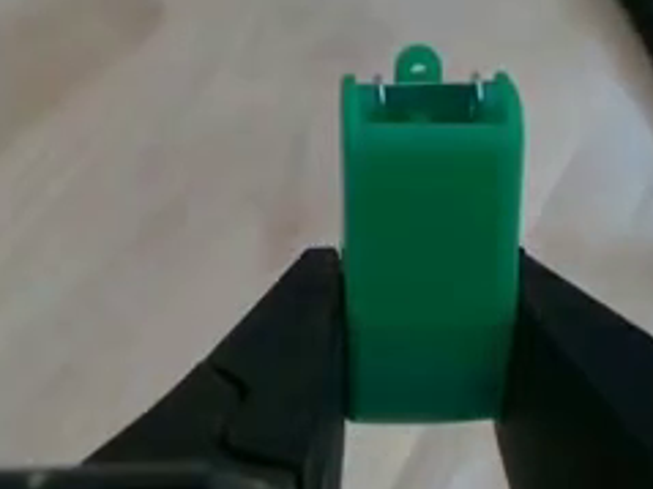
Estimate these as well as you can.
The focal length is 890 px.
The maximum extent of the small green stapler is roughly 3.9 cm.
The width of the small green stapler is 1.8 cm.
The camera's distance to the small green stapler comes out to 8.6 cm.
